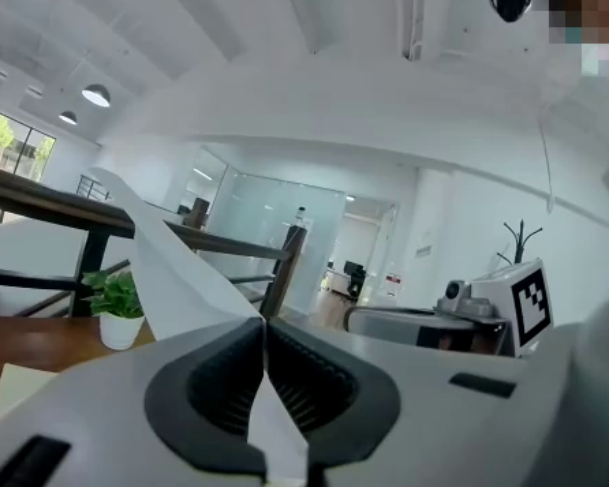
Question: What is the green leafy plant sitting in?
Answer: A white pot

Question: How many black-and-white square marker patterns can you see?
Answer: Just one

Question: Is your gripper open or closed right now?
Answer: It is closed, with its fingertips together on a thin white item.

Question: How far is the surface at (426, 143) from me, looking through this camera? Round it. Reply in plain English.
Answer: I'd estimate 5 feet.

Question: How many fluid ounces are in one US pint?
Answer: 16 fluid ounces

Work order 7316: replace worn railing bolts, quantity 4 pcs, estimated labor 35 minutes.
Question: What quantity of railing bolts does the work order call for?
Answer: The work order calls for 4 pcs of railing bolts.

